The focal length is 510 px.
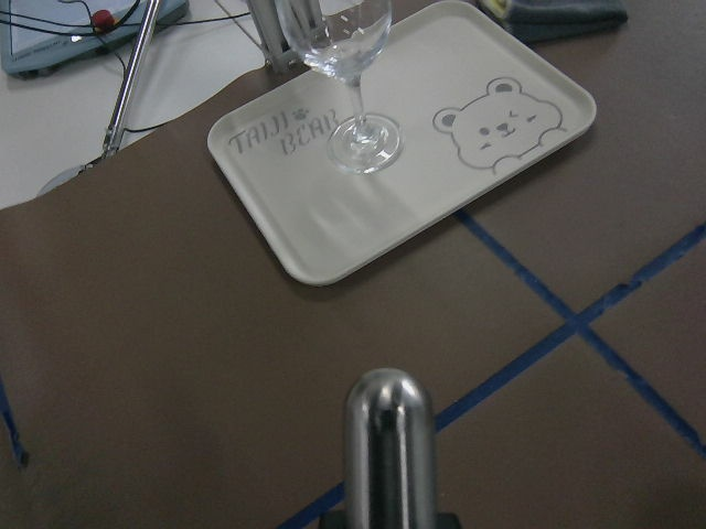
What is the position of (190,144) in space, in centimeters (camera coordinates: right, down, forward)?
(-15.0, -11.3, 47.3)

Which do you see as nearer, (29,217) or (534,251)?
(534,251)

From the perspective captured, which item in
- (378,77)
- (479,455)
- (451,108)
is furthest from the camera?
(378,77)

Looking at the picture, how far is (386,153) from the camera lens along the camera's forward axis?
1.396 ft

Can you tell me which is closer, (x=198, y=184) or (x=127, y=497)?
(x=127, y=497)

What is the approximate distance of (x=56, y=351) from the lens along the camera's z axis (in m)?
0.395

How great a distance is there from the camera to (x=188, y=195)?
0.443 metres

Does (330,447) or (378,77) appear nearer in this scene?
(330,447)

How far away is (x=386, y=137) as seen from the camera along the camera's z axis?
43.6cm

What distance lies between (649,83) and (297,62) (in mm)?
317

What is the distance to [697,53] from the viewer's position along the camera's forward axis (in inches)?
16.00

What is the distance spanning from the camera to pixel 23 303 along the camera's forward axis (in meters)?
0.417

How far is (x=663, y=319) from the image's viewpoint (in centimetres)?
33.2

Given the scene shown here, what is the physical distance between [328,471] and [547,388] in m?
0.151

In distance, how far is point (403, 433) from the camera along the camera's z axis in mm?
109

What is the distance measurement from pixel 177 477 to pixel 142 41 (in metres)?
0.553

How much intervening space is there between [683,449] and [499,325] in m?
0.128

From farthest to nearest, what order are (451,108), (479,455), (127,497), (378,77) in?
1. (378,77)
2. (451,108)
3. (127,497)
4. (479,455)

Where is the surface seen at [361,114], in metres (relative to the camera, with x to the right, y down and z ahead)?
(0.007, -0.130, 0.433)

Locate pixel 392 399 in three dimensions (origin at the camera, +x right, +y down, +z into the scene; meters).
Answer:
(0.009, 0.029, 0.113)

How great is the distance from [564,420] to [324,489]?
0.158m

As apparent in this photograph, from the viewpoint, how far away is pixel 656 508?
30.1 centimetres

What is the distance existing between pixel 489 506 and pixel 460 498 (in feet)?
0.059
